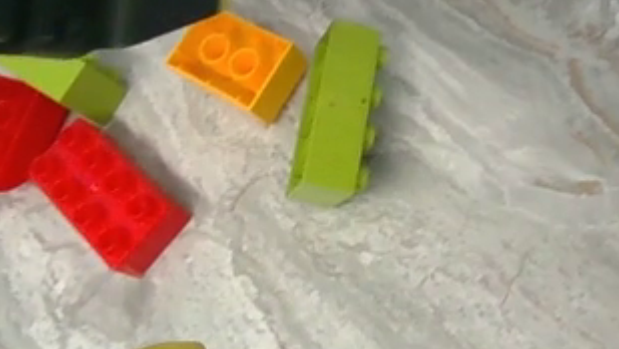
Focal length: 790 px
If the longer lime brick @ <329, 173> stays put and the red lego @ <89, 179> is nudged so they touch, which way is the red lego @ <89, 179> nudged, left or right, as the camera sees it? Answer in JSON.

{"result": "right"}

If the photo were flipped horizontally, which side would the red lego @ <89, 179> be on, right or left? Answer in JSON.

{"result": "right"}

